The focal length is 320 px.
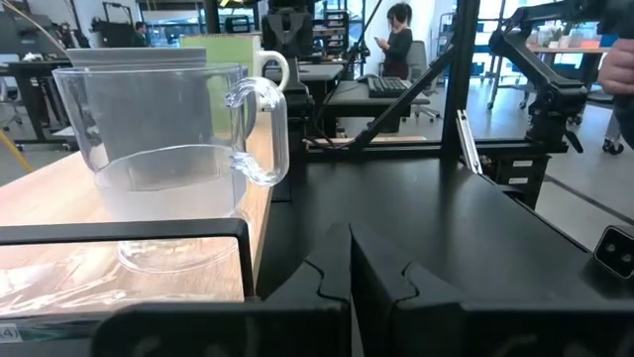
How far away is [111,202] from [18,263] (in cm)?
6.2

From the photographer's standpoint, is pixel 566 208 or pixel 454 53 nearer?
pixel 454 53

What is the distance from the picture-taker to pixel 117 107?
0.391 ft

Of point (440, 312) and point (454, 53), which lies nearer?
point (440, 312)

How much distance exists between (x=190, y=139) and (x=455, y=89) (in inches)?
26.89

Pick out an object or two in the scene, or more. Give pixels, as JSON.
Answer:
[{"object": "fragile glass", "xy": [158, 149]}]

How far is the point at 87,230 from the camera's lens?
0.368ft

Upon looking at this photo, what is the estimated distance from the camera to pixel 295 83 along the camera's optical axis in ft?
2.17

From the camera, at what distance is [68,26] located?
12.201ft

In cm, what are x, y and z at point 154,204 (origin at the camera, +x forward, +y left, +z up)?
(13.2, 6.9, -1.0)

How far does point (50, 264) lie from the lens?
0.15 meters

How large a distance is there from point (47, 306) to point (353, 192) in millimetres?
468

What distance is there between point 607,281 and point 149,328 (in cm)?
45.2

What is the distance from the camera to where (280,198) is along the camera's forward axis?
0.54 meters

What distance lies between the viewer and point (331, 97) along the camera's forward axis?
3.784 feet

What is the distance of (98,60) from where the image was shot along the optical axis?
0.19 m

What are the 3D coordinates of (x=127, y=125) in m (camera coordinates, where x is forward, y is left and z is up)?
(0.123, 0.074, 0.022)

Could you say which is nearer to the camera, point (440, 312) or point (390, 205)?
point (440, 312)
